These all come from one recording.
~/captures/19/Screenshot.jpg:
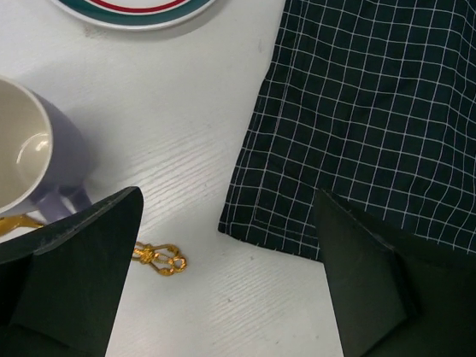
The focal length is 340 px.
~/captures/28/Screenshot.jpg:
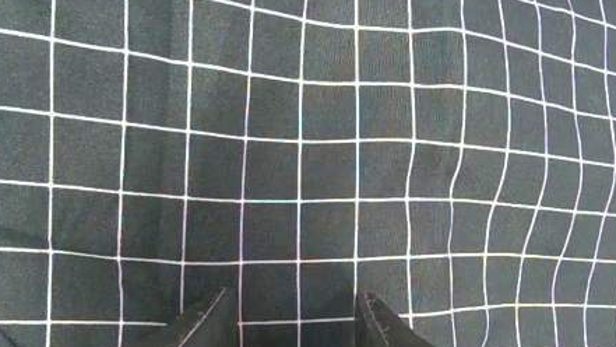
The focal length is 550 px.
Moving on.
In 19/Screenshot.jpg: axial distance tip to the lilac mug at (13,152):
9.3 cm
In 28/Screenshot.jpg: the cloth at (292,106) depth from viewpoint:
15.1 cm
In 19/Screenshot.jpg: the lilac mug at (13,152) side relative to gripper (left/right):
left
